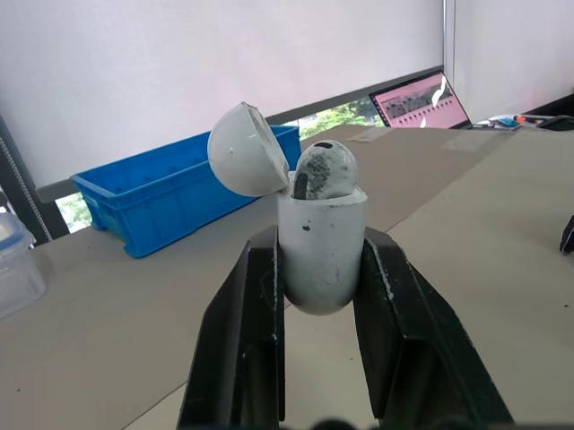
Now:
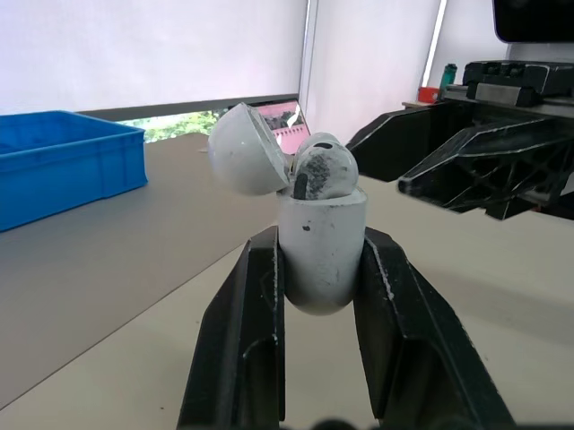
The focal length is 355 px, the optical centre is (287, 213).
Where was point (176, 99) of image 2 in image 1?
[319, 97]
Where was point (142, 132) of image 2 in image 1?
[297, 129]
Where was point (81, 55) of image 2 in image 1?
[238, 75]
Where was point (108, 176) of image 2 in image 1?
hidden
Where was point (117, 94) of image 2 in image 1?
[269, 103]
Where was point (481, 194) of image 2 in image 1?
moved
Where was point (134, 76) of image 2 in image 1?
[282, 84]
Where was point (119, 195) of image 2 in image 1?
hidden
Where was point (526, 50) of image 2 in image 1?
out of view
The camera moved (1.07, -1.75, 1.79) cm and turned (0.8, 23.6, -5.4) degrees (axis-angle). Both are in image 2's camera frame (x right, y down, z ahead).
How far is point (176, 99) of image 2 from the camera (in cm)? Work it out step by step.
Match in image 1: (319, 97)
Lens distortion: small
Without the rotation = (319, 97) rotated by (-0.8, -23.6, 5.4) degrees = (180, 94)
Parallax in y = 94 - 99 = -5 px, too small to triangulate
Depth ≈ 95.4 cm
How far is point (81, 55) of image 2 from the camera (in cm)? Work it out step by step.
Match in image 1: (238, 75)
Lens distortion: small
Without the rotation = (238, 75) rotated by (-0.8, -23.6, 5.4) degrees = (87, 48)
Parallax in y = 48 - 55 = -7 px, too small to triangulate
Depth ≈ 73.0 cm
